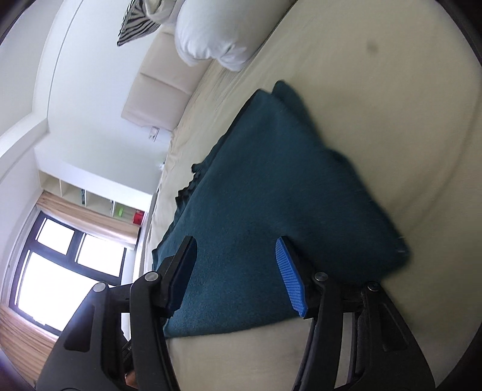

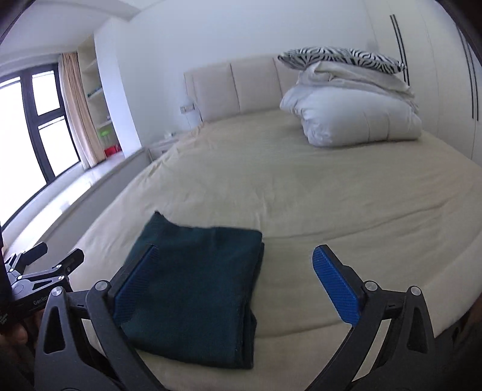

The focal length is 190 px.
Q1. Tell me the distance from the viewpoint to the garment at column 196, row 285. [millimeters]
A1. about 243 mm

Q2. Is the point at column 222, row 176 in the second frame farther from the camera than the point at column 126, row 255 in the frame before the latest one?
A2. no

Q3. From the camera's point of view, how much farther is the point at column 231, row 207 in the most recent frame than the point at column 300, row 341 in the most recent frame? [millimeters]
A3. about 291 mm

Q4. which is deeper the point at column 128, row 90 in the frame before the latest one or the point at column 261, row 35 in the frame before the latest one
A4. the point at column 128, row 90 in the frame before the latest one

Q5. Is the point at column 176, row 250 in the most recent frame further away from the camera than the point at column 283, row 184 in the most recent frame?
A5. no

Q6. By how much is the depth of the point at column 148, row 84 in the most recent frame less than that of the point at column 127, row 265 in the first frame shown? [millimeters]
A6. 373 mm

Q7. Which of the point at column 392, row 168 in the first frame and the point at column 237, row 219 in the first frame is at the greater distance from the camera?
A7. the point at column 237, row 219 in the first frame

